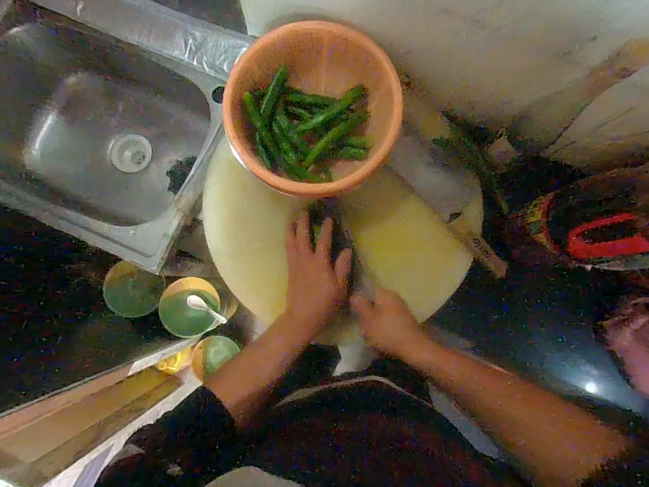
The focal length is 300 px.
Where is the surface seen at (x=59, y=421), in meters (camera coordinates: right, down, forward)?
(-0.595, 0.399, 0.677)

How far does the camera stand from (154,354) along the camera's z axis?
849 millimetres

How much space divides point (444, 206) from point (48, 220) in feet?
2.452

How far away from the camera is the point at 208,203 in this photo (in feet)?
1.654

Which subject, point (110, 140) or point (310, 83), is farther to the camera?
point (110, 140)

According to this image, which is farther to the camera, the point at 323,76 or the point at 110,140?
the point at 110,140

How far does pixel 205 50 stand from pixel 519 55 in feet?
1.990

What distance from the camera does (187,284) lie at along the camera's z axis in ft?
3.498

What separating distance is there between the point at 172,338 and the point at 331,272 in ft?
2.714

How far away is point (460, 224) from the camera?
50.2 centimetres

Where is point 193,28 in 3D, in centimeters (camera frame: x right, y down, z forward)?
(-28.3, -46.5, 65.2)

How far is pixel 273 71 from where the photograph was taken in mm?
463

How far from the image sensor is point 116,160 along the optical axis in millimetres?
864

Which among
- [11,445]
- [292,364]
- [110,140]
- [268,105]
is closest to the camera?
[292,364]

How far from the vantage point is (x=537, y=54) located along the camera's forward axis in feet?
1.361

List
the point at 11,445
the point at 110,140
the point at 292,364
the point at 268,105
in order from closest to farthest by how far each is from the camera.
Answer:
the point at 292,364 < the point at 268,105 < the point at 11,445 < the point at 110,140

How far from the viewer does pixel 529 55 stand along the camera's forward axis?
42.3 cm

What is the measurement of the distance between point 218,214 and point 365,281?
0.266m

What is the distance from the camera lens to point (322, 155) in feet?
1.634

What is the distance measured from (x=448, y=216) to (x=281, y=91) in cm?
34.2

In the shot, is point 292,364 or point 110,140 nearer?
point 292,364

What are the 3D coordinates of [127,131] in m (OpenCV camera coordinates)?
(-0.563, -0.320, 0.859)

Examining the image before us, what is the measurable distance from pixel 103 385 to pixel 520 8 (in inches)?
40.26
